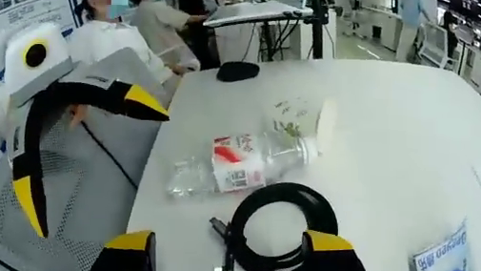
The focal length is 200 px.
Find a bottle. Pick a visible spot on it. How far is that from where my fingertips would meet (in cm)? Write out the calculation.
Where the fingertips would meet: at (241, 224), depth: about 12.8 cm
Bottle: at (244, 161), depth: about 19.4 cm
Forward = object depth - fingertip depth = 19.4 - 12.8 = 6.6 cm
Right of the fingertips: about 0.8 cm
Down from the fingertips: about -3.7 cm
Distance = sqrt(forward^2 + right^2 + down^2) = sqrt(6.6^2 + 0.8^2 + (-3.7)^2) = 7.6 cm
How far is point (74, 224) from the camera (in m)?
0.175
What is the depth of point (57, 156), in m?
0.189
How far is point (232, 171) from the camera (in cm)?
19.6
